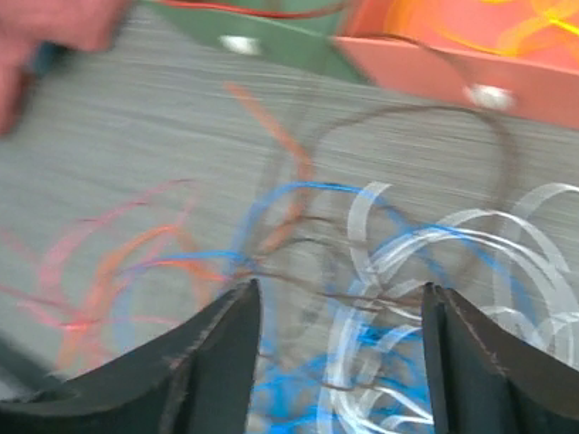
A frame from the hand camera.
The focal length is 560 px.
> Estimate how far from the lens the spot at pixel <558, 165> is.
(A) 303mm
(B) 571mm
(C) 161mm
(A) 303mm
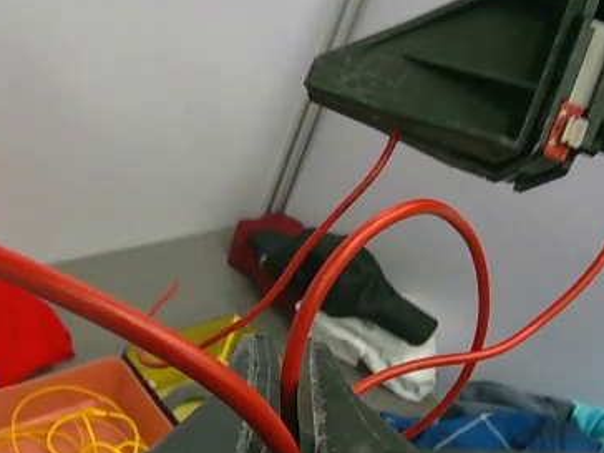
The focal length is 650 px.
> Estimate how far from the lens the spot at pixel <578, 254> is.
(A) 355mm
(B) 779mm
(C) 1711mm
(B) 779mm
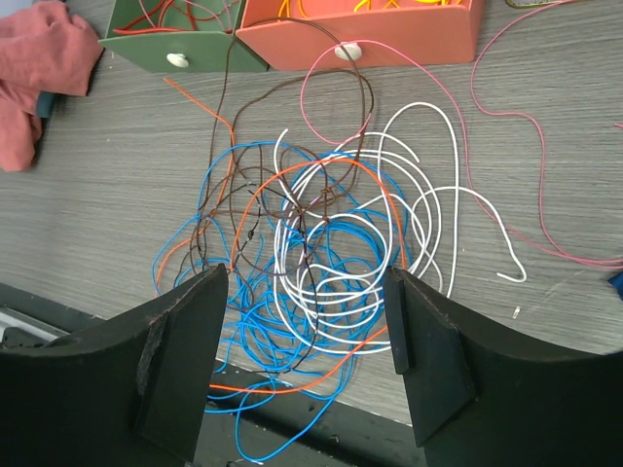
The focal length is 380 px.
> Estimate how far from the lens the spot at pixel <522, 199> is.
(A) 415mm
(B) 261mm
(B) 261mm
